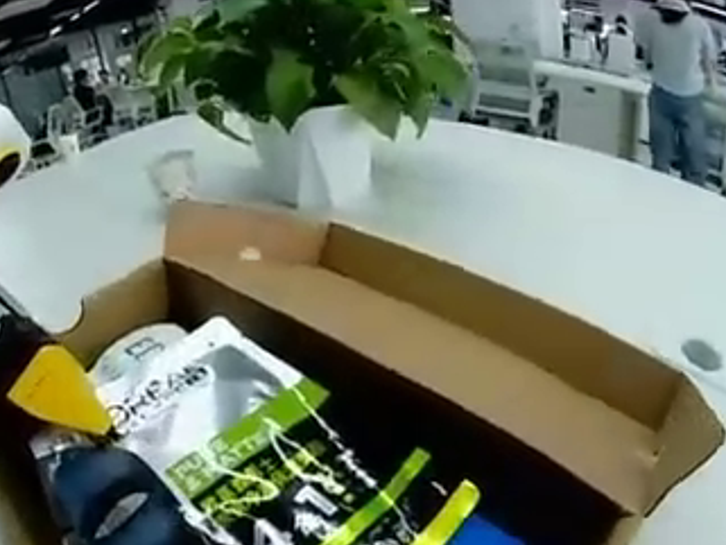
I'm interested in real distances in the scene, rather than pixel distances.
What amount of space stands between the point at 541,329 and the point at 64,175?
120.3 cm

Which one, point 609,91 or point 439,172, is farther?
point 609,91

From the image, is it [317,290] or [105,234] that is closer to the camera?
[317,290]

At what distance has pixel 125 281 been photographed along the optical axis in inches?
10.56

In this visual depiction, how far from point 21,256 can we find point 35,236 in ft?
0.28

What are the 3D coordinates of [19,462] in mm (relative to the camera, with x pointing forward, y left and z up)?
(198, 189, -99)

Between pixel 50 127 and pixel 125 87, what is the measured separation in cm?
125.7

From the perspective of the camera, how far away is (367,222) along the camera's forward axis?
541 mm

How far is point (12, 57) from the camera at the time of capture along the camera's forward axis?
4699 mm

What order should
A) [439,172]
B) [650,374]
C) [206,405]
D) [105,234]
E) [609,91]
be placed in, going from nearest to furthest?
[206,405] → [650,374] → [105,234] → [439,172] → [609,91]

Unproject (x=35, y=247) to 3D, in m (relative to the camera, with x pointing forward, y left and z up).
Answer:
(0.603, 0.487, 0.061)

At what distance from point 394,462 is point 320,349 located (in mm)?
65

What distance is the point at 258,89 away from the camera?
49.6cm

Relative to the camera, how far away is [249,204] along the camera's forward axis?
623 mm

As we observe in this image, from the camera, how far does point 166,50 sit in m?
0.48

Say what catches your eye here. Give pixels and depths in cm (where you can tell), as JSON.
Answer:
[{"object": "potted plant", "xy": [315, 44], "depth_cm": 47.0}, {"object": "cable port", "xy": [699, 353]}, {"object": "box", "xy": [494, 394]}, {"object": "pouch", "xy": [247, 496], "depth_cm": 15.0}]

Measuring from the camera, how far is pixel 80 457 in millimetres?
160

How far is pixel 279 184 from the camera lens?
1.959ft
